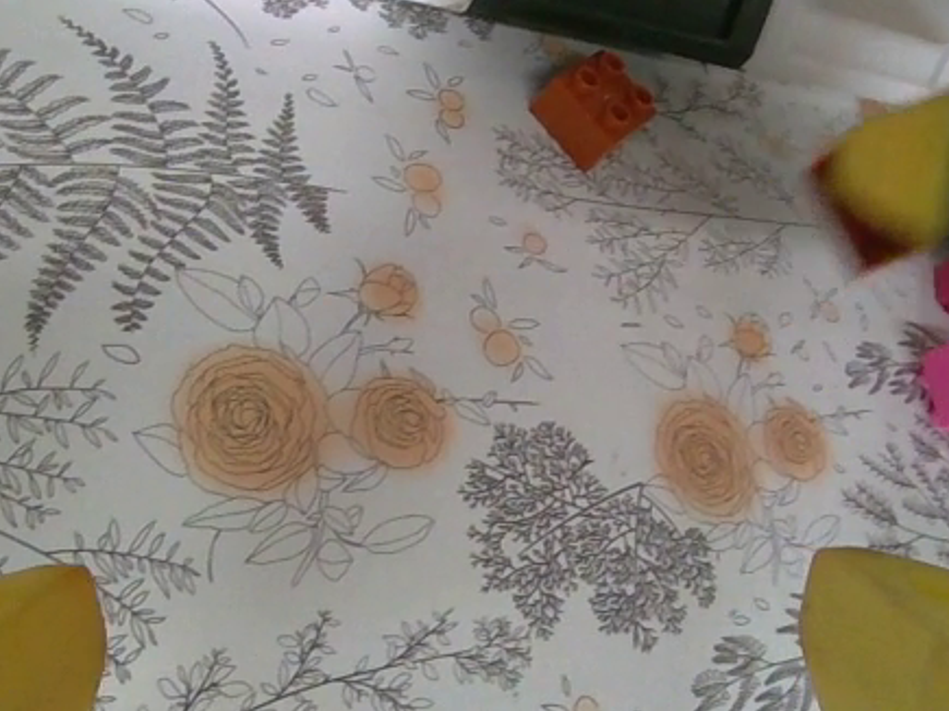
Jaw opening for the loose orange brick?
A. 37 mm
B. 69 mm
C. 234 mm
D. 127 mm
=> A.
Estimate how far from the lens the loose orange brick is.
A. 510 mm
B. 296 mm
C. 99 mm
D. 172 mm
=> B.
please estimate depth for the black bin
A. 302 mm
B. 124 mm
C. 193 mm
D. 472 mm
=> A.
